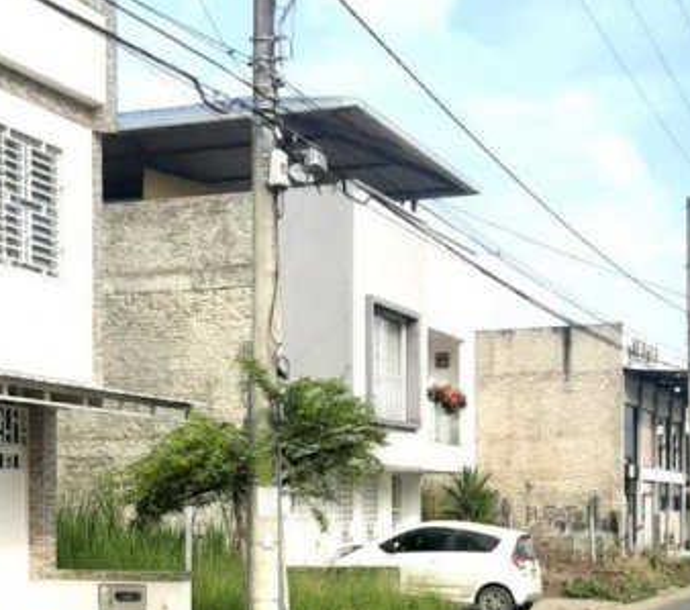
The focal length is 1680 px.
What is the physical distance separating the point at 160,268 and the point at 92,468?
3722 mm

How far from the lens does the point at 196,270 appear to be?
2959cm

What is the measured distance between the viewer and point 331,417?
17.2 metres

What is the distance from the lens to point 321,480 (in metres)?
17.9

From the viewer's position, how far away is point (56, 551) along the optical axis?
69.9 feet

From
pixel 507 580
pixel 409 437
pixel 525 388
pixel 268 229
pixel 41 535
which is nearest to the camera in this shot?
pixel 268 229

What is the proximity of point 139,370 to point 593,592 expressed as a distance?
1056 centimetres

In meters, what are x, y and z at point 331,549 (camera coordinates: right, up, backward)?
(-0.25, -4.47, -31.11)

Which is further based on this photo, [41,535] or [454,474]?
[454,474]

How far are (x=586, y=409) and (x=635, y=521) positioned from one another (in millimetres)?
4397

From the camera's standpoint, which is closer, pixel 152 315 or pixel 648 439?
pixel 152 315

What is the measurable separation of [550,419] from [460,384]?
18647 millimetres

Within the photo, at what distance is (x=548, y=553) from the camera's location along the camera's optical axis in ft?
131

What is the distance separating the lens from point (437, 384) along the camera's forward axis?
36525 mm

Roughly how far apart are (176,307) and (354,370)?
3372mm

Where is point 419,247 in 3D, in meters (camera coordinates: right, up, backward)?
(1.49, 1.15, -33.74)

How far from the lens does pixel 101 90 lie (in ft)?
69.3

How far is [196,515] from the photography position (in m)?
26.1

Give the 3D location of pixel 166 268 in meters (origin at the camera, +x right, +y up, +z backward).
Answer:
(-3.18, 0.65, -29.89)

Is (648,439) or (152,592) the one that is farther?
(648,439)

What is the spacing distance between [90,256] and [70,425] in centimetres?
845

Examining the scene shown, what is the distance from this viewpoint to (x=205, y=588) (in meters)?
20.6

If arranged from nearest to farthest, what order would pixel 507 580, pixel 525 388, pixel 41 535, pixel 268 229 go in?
pixel 268 229 → pixel 41 535 → pixel 507 580 → pixel 525 388
